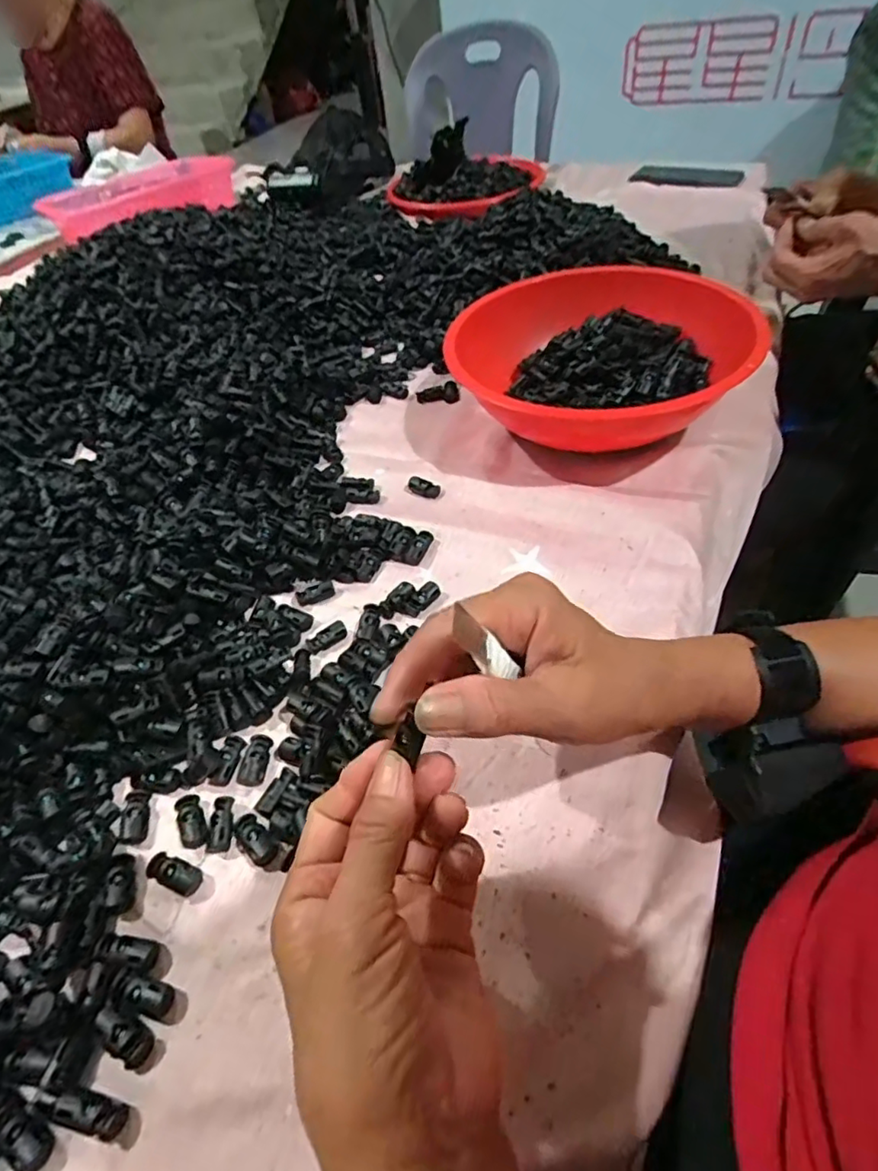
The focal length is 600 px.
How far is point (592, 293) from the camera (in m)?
0.478
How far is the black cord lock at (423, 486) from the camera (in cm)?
49.9
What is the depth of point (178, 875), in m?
0.303
